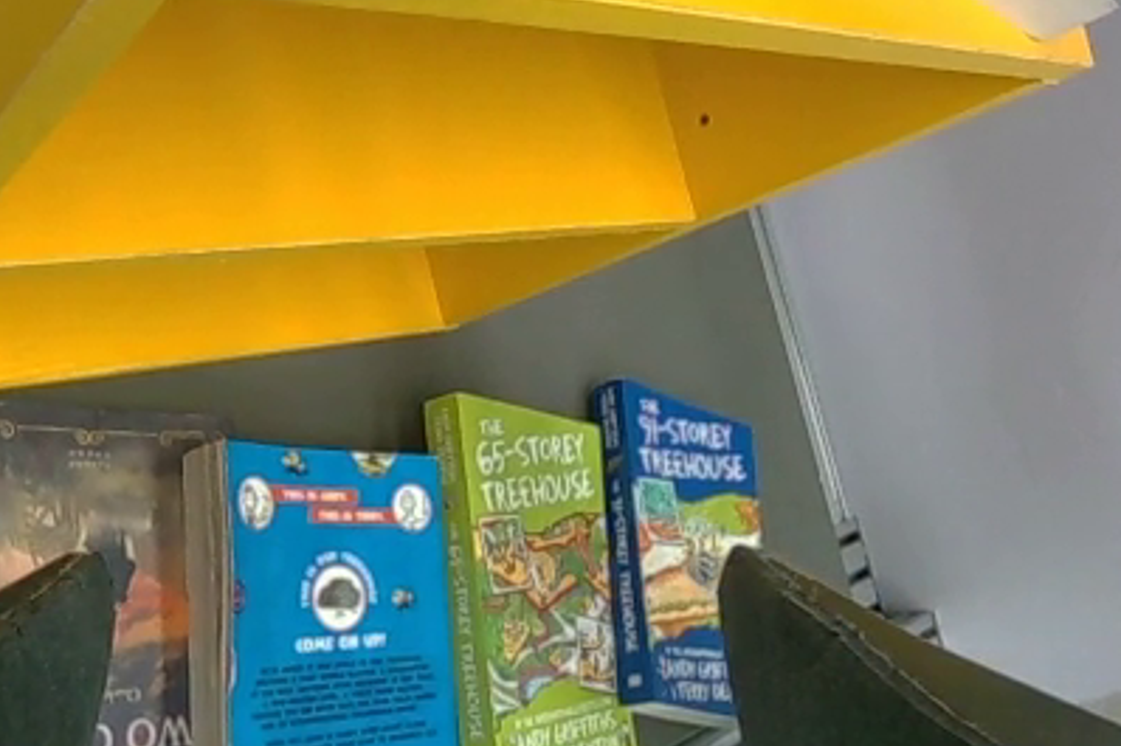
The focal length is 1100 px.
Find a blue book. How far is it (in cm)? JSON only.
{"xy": [683, 502], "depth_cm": 67.8}
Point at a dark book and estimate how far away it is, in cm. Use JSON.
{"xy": [12, 482], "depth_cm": 44.8}
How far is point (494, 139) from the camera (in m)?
0.412
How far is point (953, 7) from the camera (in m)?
0.303
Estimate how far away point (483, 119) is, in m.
0.411
